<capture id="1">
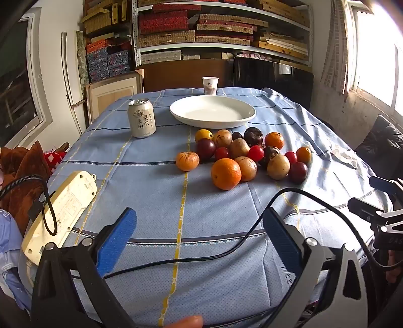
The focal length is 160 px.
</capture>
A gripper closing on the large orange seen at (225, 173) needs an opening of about 4.5 centimetres.
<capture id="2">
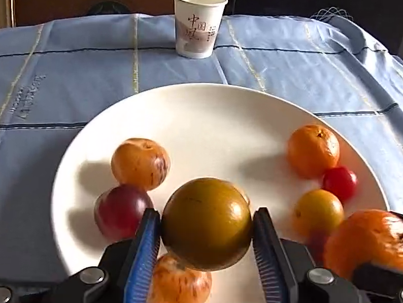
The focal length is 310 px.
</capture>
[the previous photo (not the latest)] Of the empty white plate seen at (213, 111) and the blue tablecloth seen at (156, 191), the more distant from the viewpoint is the empty white plate.
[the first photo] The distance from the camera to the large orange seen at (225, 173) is 21.9 centimetres.
